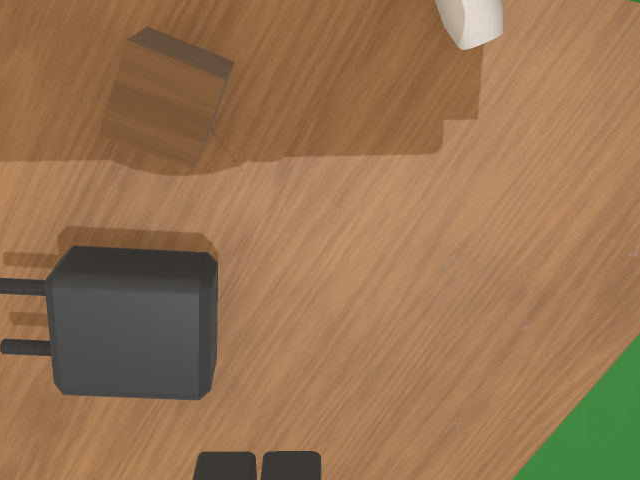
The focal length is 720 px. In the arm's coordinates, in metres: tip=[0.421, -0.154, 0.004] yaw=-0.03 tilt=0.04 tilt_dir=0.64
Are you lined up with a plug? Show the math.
Plug: pixel (126, 322)
Where the gripper would land: (279, 226)
Offset right in the image ≈ -0.039 m
Offset up in the image ≈ -0.016 m
Image right, in the arm's axes = (cos(yaw), sin(yaw)) = (cos(-0.03), sin(-0.03)) = (1.000, -0.030)
Image up, in the arm's axes = (-sin(yaw), cos(yaw)) = (0.030, 1.000)
Move = offset right × image right + offset up × image up = -0.039 × (1.000, -0.030) + (-0.016) × (0.030, 1.000) = (-0.039, -0.015) m
Goal = tip + move = (0.421, -0.154) + (-0.039, -0.015) = (0.382, -0.169) m
Distance to move = √((-0.039)² + (-0.015)²) = 0.042 m
Lined up (within 0.02 m)? 0.042 ≥ 0.02, so no
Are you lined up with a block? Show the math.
Block: pixel (165, 97)
Where the gripper would land: (279, 226)
Offset right in the image ≈ -0.023 m
Offset up in the image ≈ 0.041 m
Image right, in the arm's axes = (cos(yaw), sin(yaw)) = (cos(-0.03), sin(-0.03)) = (1.000, -0.030)
Image up, in the arm's axes = (-sin(yaw), cos(yaw)) = (0.030, 1.000)
Move = offset right × image right + offset up × image up = -0.023 × (1.000, -0.030) + 0.041 × (0.030, 1.000) = (-0.022, 0.042) m
Goal = tip + move = (0.421, -0.154) + (-0.022, 0.042) = (0.399, -0.112) m
Distance to move = √((-0.022)² + 0.042²) = 0.047 m
Lined up (within 0.02 m)? 0.047 ≥ 0.02, so no
